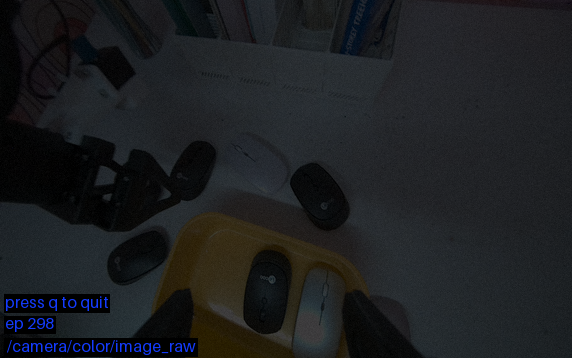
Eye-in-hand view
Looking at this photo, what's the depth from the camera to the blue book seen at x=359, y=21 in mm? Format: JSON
{"value_mm": 283}
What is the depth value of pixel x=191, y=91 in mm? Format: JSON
{"value_mm": 403}
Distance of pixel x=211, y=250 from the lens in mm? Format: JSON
{"value_mm": 323}
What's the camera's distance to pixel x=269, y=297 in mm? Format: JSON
{"value_mm": 273}
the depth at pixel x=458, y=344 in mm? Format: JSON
{"value_mm": 277}
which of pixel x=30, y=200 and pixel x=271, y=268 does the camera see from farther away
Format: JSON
{"value": "pixel x=271, y=268"}
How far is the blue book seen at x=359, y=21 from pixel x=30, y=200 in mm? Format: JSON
{"value_mm": 378}
